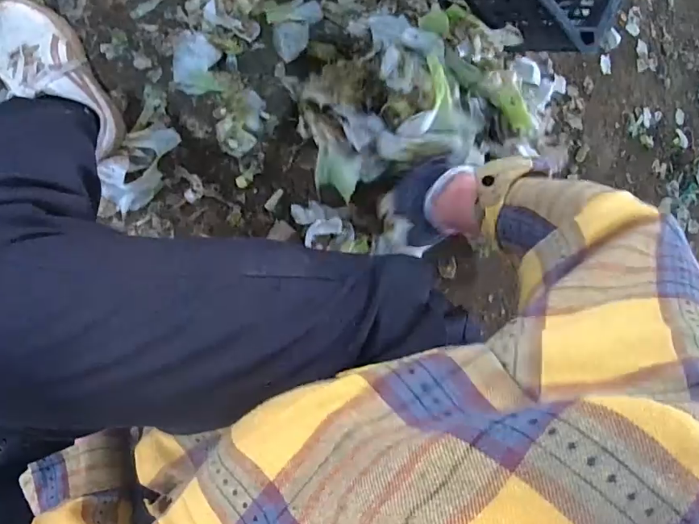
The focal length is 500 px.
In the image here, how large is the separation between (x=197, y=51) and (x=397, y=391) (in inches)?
17.73

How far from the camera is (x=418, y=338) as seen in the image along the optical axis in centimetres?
35.6

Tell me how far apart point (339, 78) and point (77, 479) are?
51.4 cm

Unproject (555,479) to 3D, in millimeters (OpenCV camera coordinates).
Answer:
(74, 71, 146)

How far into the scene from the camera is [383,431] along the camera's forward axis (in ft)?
0.69

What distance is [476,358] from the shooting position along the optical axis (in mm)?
229

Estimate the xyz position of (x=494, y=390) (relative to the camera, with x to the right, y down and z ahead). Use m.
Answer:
(0.069, 0.057, 0.216)

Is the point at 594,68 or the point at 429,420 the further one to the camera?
the point at 594,68

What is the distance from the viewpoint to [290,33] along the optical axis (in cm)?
56.3

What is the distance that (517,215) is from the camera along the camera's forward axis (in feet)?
1.31

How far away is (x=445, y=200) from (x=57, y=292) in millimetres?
356

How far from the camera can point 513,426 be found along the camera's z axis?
166 mm

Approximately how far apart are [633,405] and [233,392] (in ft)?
0.67

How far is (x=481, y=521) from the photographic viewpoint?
0.15 meters

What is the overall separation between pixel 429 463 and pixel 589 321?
113 millimetres

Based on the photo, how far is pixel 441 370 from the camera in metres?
0.23

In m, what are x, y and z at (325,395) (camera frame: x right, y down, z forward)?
(-0.010, 0.065, 0.239)

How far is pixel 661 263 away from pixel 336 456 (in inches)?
8.75

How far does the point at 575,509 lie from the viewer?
13.8cm
